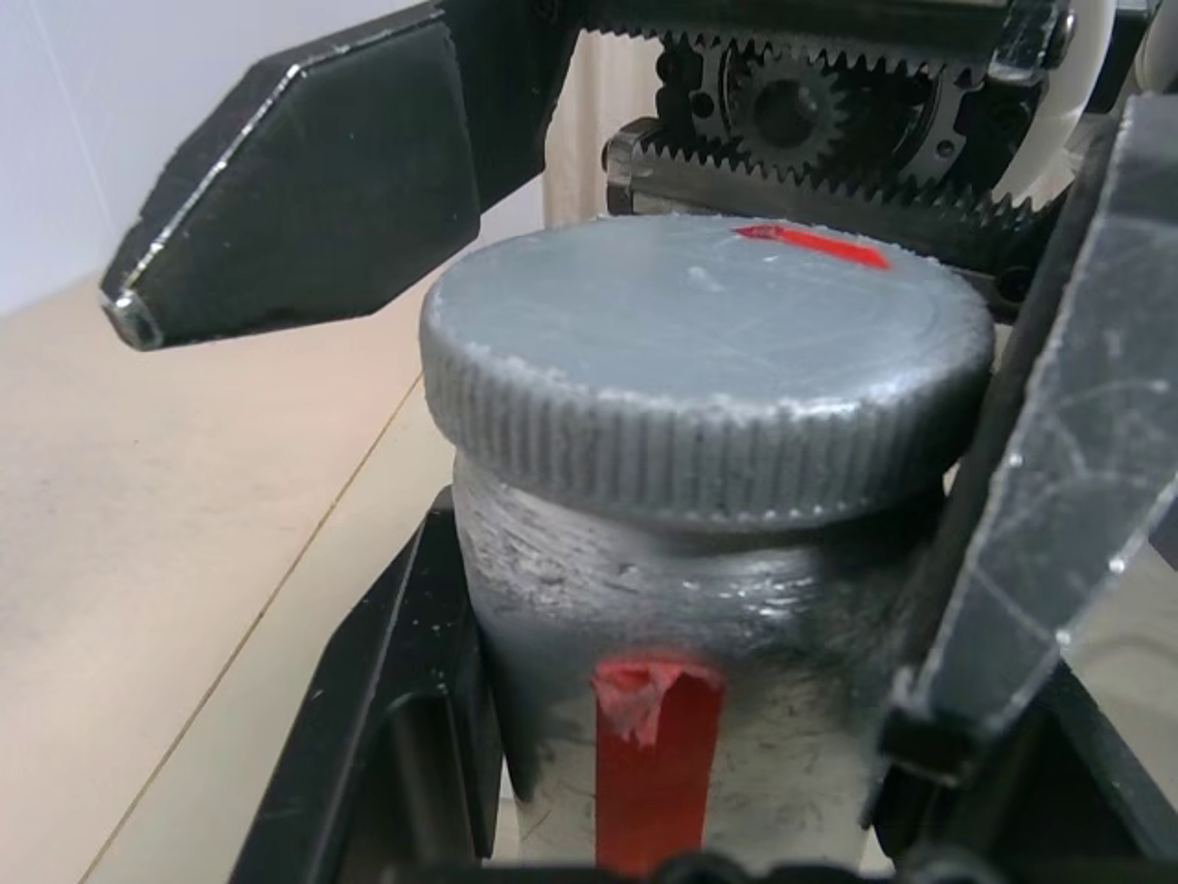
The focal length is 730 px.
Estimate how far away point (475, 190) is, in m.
0.093
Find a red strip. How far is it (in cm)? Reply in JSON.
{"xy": [648, 781], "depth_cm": 6.3}
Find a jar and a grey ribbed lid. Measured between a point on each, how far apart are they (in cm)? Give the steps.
Jar: pixel (718, 612), depth ≈ 5.5 cm
Grey ribbed lid: pixel (578, 387), depth ≈ 5.1 cm
Difference in the image plane ≈ 2.0 cm
Depth difference = 5.5 − 5.1 = 0.4 cm
Total distance = √(difference in the image plane² + depth difference²) = √(2.0² + 0.4²) = 2.0 cm
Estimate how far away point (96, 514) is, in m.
0.364
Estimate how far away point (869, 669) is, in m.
0.061
